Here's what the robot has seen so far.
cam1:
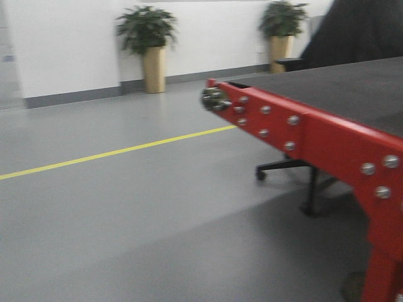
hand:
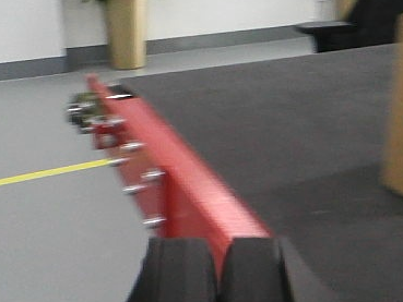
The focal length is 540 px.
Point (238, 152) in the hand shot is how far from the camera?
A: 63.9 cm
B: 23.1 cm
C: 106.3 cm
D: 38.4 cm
A

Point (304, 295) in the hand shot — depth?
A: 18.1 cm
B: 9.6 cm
B

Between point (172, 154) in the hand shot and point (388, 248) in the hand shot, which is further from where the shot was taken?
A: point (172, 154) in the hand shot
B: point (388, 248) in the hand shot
A

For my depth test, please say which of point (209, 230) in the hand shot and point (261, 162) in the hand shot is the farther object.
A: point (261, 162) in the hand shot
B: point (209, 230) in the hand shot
A

